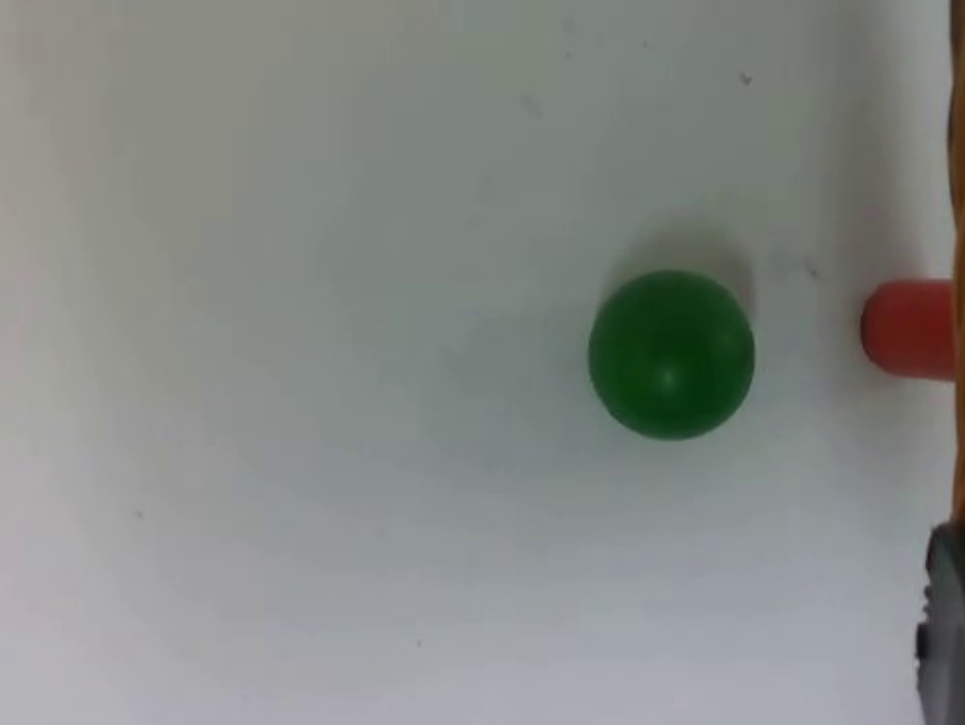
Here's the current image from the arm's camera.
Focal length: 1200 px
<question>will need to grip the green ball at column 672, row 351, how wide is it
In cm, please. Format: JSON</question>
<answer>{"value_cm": 4.3}</answer>
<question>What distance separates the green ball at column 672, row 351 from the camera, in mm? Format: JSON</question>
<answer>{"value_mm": 298}</answer>
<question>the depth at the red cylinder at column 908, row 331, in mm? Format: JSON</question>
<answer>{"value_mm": 334}</answer>
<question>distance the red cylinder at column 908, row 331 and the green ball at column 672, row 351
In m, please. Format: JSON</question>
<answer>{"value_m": 0.077}</answer>
